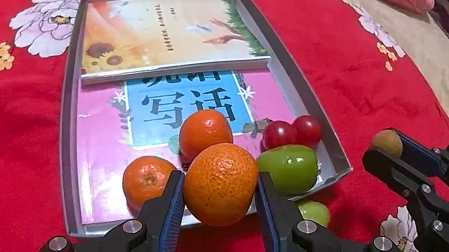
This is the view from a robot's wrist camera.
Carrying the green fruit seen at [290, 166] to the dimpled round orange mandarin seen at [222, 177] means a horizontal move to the left in the frame.
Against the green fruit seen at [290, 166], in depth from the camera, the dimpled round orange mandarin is closer.
